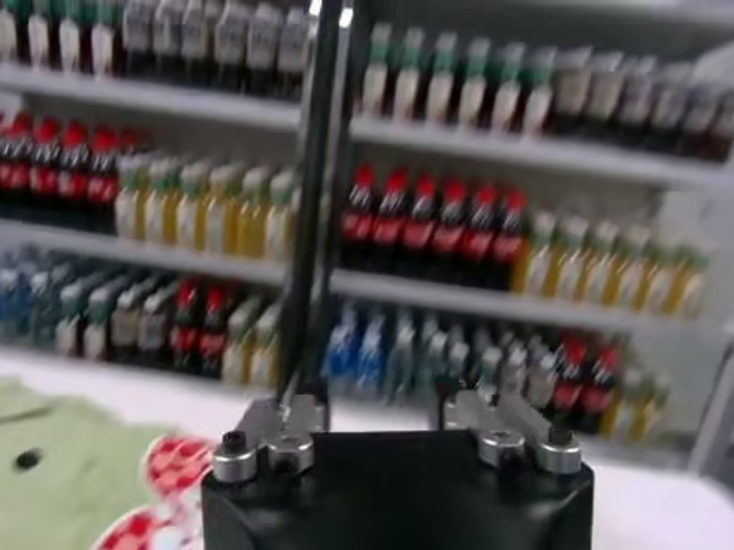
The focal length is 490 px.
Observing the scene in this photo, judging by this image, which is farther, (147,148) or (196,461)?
(147,148)

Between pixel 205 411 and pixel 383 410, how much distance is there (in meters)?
0.842

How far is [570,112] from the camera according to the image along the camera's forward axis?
1096 millimetres

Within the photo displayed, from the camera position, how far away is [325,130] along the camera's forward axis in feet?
3.306

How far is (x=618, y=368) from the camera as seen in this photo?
1.196 meters

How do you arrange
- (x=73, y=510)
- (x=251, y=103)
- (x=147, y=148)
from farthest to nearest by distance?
(x=147, y=148)
(x=251, y=103)
(x=73, y=510)

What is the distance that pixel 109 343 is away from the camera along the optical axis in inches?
49.67

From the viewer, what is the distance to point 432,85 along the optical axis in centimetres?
109.1

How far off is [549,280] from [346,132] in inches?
22.93

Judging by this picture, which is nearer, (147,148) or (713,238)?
(713,238)

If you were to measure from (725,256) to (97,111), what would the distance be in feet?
5.501

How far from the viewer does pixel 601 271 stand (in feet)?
3.728

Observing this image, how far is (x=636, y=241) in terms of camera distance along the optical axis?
3.662 feet

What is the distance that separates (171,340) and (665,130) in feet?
4.176

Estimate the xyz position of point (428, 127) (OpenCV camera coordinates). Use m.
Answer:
(0.138, -0.330, 1.097)

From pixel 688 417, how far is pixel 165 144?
1.574 m

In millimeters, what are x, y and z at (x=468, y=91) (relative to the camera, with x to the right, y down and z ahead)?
(227, -408, 1090)

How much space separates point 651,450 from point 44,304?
5.097 ft

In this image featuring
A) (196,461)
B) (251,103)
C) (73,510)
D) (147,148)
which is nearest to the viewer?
(73,510)

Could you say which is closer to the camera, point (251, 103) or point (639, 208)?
point (251, 103)

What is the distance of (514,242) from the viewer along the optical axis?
1.141 metres

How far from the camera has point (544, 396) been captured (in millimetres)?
1193

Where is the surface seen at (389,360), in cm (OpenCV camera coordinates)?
(5.6, 21.3, 121.6)
